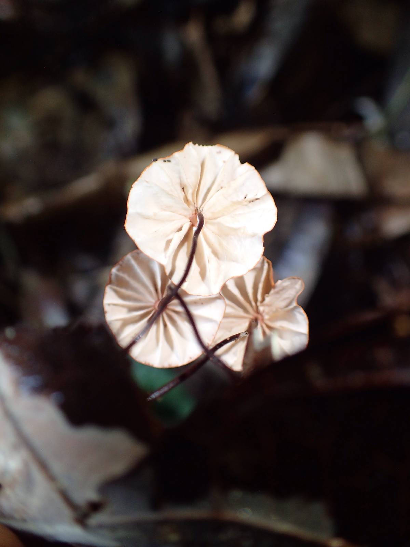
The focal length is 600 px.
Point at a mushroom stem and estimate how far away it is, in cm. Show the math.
Pixel: (174, 288)
Edge pixels: (127, 352), (203, 218)
Apparent span = sqrt((203 - 127)^2 + (352 - 218)^2) = 154 px
Actual span: about 1.4 cm
Depth = focal length * actual span / apparent span = 600 * 1.4 / 154 = 5.5 cm
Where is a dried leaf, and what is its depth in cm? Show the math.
Pixel: (316, 168)
Edge pixels: (263, 169), (362, 173)
Apparent span = sqrt((362 - 263)^2 + (173 - 169)^2) = 99 px
Actual span: about 1.9 cm
Depth = focal length * actual span / apparent span = 600 * 1.9 / 99 = 11.5 cm
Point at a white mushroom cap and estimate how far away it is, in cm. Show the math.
Pixel: (218, 206)
Edge pixels: (139, 177), (262, 252)
Apparent span = sqrt((262 - 139)^2 + (252 - 177)^2) = 144 px
Actual span: about 1.3 cm
Depth = focal length * actual span / apparent span = 600 * 1.3 / 144 = 5.4 cm
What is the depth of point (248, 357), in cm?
5.7
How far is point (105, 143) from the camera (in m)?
0.13
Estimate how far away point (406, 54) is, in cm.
13.7
